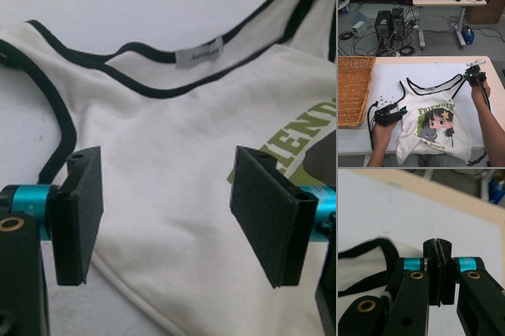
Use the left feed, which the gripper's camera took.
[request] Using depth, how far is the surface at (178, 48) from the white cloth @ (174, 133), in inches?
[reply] 5.1 inches
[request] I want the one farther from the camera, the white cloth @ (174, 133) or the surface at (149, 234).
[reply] The white cloth @ (174, 133)
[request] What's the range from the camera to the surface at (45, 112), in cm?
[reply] 20.4 centimeters
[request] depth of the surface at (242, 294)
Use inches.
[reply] 6.1 inches
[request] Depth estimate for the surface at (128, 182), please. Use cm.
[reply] 18.3 centimeters
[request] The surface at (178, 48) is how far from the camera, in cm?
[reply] 30.8 centimeters
